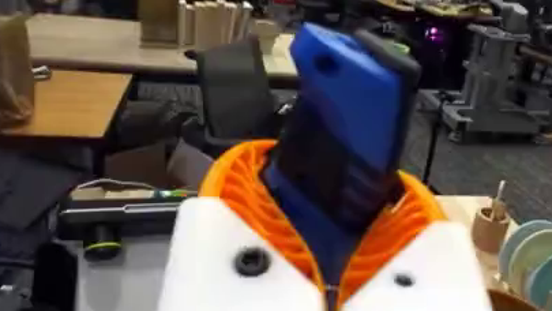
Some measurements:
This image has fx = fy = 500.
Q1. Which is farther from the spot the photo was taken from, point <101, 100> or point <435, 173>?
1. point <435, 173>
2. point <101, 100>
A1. 1.

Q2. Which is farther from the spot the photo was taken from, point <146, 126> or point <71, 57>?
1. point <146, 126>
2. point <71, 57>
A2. 1.

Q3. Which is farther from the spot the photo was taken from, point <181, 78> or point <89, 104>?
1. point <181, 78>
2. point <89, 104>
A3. 1.

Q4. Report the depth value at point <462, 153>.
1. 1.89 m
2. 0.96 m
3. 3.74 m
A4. 3.

